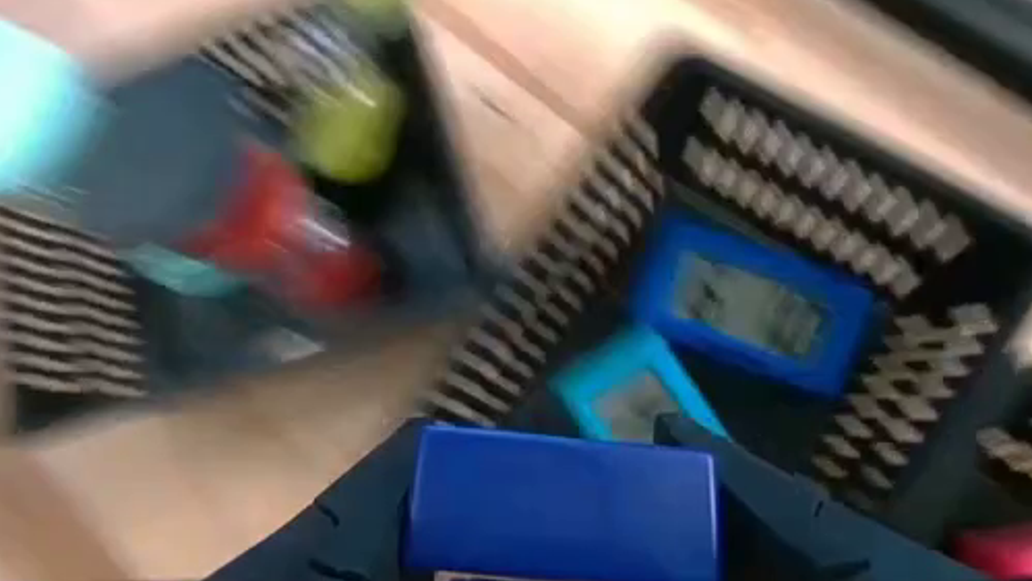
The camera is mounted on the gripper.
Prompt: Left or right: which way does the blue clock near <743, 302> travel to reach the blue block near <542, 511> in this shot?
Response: Left

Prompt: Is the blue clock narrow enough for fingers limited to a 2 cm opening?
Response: No

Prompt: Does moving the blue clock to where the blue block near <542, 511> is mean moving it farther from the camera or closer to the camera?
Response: Closer

